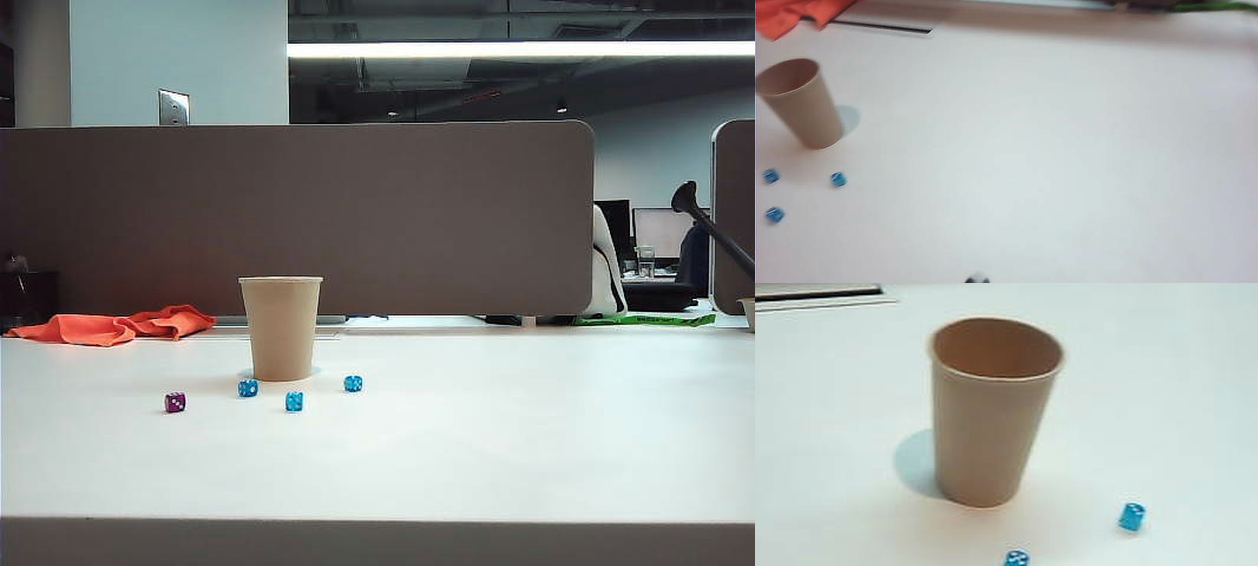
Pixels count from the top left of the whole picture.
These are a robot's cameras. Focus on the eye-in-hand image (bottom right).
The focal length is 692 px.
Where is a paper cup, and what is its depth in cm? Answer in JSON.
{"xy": [990, 412], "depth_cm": 36.2}
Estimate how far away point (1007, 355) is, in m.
0.414
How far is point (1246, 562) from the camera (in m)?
0.392
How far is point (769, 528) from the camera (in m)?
0.377
